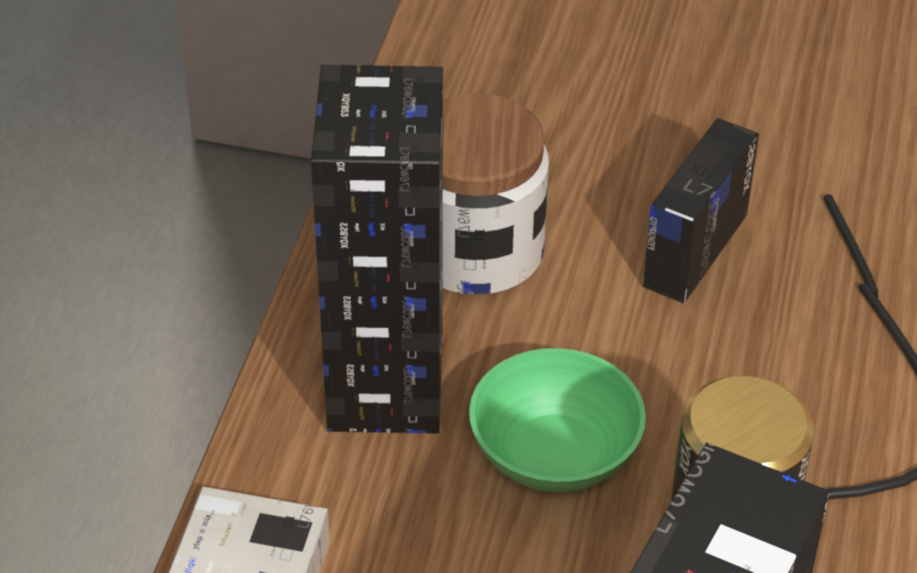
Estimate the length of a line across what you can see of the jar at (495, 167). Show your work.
Real span ≈ 11.9 cm
Edge pixels: (495, 95), (495, 291)
Apparent span = 291 - 95 = 196 px
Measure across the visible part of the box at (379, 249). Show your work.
Real span ≈ 6.6 cm
Edge pixels: (316, 249), (442, 249)
Apparent span = 442 - 316 = 126 px
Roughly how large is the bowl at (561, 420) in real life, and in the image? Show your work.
Real span ≈ 9.7 cm
Edge pixels: (470, 420), (645, 420)
Apparent span = 645 - 470 = 175 px
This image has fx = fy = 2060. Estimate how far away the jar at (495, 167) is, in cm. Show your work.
Distance = focal length * real span / apparent span = 2060 * 11.9 / 196 = 125.1 cm
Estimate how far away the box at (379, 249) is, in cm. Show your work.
Distance = focal length * real span / apparent span = 2060 * 6.6 / 126 = 107.9 cm
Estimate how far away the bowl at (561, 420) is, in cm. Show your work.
Distance = focal length * real span / apparent span = 2060 * 9.7 / 175 = 114.2 cm
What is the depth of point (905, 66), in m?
1.42
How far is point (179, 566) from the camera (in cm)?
107.6
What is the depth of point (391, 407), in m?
1.17
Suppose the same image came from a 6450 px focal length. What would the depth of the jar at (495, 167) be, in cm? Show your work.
Distance = focal length * real span / apparent span = 6450 * 11.9 / 196 = 391.6 cm
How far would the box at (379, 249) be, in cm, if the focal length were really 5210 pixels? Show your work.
Distance = focal length * real span / apparent span = 5210 * 6.6 / 126 = 272.9 cm
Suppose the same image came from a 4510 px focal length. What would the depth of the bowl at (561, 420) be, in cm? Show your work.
Distance = focal length * real span / apparent span = 4510 * 9.7 / 175 = 250.0 cm
